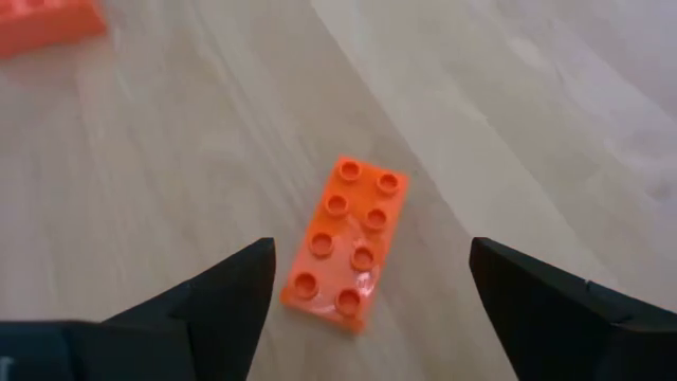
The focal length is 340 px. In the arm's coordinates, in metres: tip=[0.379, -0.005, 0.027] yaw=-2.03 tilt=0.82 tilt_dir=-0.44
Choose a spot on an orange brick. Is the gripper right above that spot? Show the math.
Orange brick: pixel (345, 243)
Going straight down, the gripper lands at: (369, 266)
Gap right in the picture ≈ -0.009 m
Gap up in the picture ≈ 0.009 m
Picture right, in the arm's axes = (cos(yaw), sin(yaw)) = (cos(-2.03), sin(-2.03)) = (-0.443, -0.896)
Picture up, in the arm's axes = (-sin(yaw), cos(yaw)) = (0.896, -0.443)
Move = gap right × picture right + gap up × picture up = -0.009 × (-0.443, -0.896) + 0.009 × (0.896, -0.443) = (0.012, 0.004) m
Target = tip + move = (0.379, -0.005) + (0.012, 0.004) = (0.391, -0.001) m
Length of the move = √(0.012² + 0.004²) = 0.013 m
Lined up (within 0.02 m)? 0.013 < 0.02, so yes
